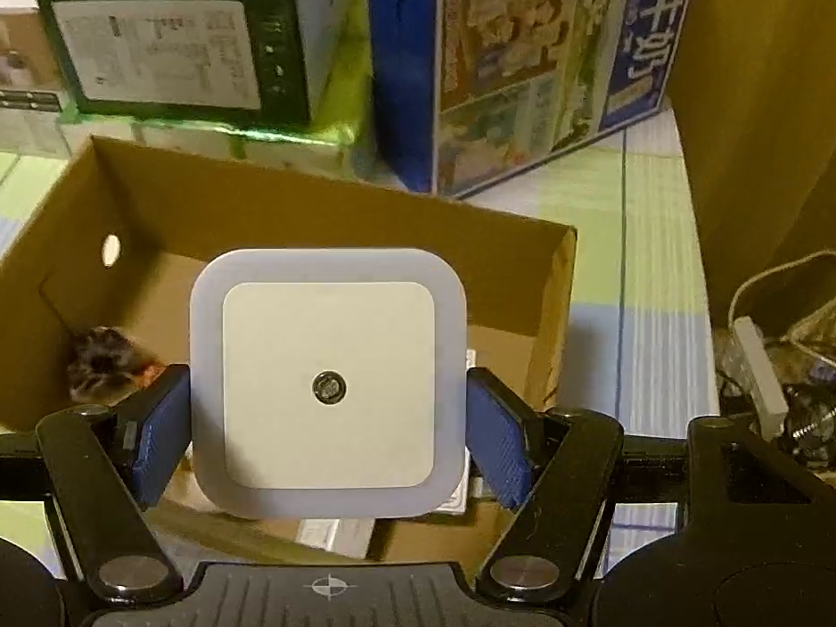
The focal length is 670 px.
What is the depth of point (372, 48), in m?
0.502
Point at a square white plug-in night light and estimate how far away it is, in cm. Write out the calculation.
Location: (327, 358)
Edge pixels: (328, 249), (328, 516)
Span in pixels = 516 − 249 = 267 px
Physical span ≈ 5.6 cm
Depth = focal length × physical span ÷ span in pixels = 670 × 5.6 ÷ 267 = 14.1 cm
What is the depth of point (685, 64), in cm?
60.6
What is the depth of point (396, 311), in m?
0.136
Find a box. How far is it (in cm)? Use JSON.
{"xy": [525, 15], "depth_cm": 43.7}
